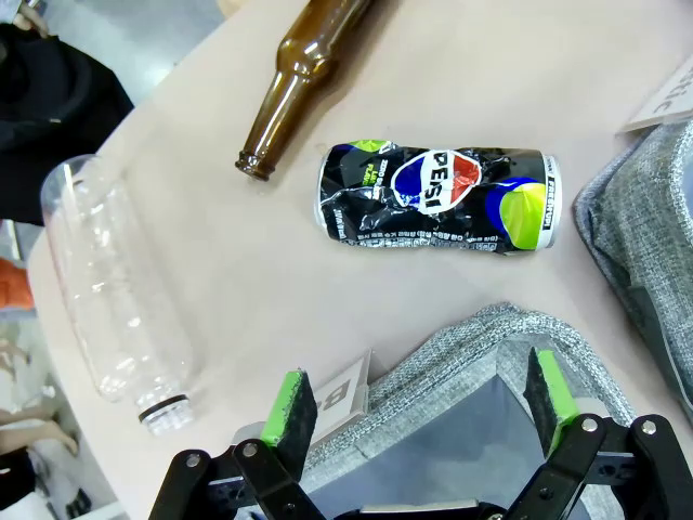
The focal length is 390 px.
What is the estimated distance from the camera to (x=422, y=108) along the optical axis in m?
0.255

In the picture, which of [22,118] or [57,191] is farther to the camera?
[22,118]

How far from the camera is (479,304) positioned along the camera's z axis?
233 mm

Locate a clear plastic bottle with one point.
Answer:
(120, 294)

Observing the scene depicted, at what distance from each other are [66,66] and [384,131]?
1.927 feet

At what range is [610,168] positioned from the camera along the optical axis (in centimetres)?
21.2

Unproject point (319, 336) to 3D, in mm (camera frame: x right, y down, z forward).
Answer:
(-18, 47, 260)

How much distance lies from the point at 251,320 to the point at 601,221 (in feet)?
0.783

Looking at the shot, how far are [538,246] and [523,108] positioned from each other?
10.7cm

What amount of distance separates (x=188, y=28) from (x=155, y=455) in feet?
5.755

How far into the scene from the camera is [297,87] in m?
0.241

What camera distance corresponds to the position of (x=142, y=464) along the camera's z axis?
0.296m

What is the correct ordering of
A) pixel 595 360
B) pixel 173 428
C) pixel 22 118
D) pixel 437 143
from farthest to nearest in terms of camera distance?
pixel 22 118, pixel 173 428, pixel 437 143, pixel 595 360

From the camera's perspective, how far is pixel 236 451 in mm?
102

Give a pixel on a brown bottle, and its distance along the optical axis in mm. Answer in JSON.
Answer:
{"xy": [304, 65], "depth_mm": 237}

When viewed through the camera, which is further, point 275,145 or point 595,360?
point 275,145

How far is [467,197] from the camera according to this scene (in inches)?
7.67

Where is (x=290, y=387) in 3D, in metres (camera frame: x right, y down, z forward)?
(-0.020, 0.043, 0.134)

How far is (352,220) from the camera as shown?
0.703ft
